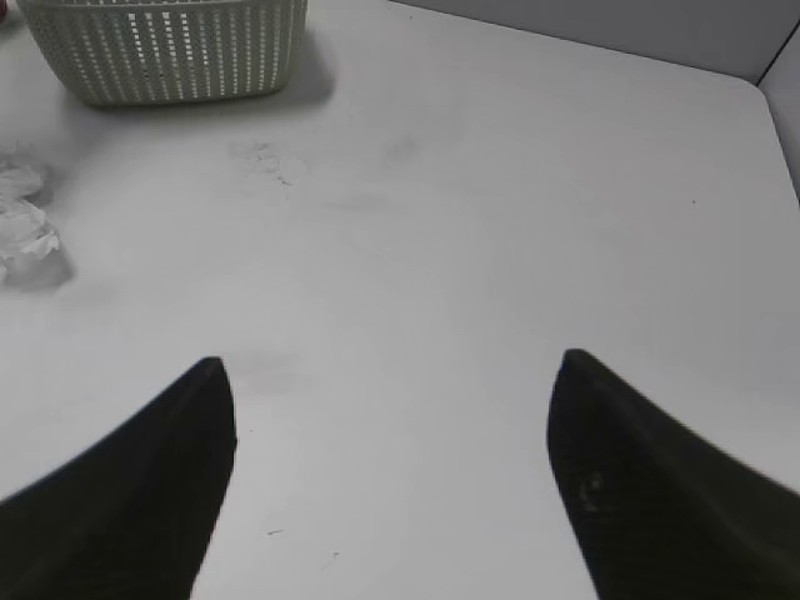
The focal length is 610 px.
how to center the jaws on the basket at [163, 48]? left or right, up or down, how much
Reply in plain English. About 159 mm to the left and 40 mm up.
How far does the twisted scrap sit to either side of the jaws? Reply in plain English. Something like 220 mm to the left.
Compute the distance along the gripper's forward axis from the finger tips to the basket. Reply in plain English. Estimated 373 mm.
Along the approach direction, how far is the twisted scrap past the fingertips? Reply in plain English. Estimated 258 mm.
